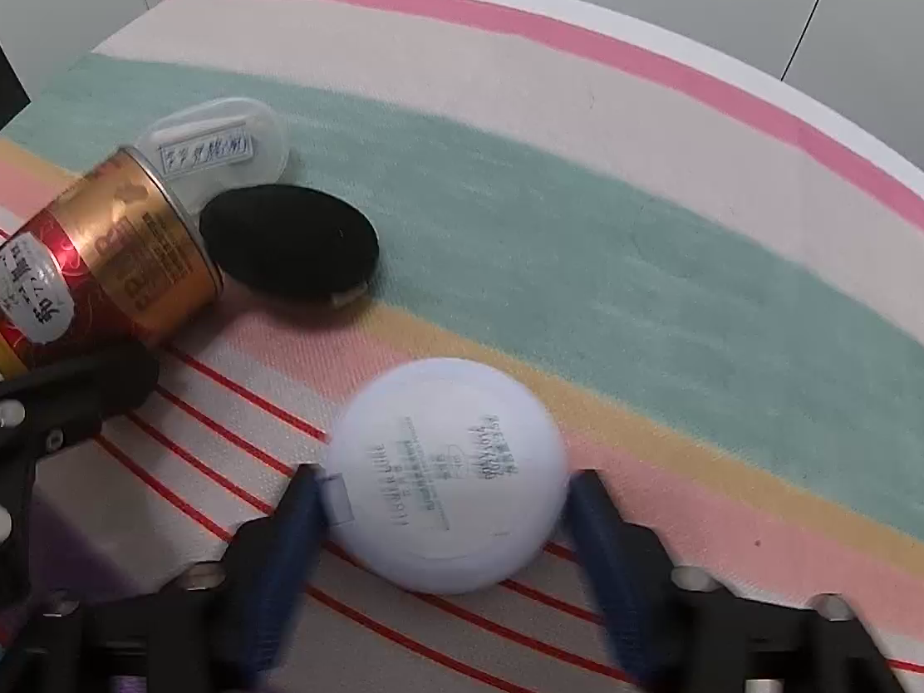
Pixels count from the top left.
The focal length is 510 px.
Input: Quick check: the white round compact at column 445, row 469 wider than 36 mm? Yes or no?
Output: yes
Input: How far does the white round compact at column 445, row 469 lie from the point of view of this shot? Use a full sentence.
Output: The camera sees the white round compact at column 445, row 469 at a depth of 103 mm.
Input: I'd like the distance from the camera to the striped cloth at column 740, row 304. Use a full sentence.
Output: The striped cloth at column 740, row 304 has a depth from the camera of 140 mm.
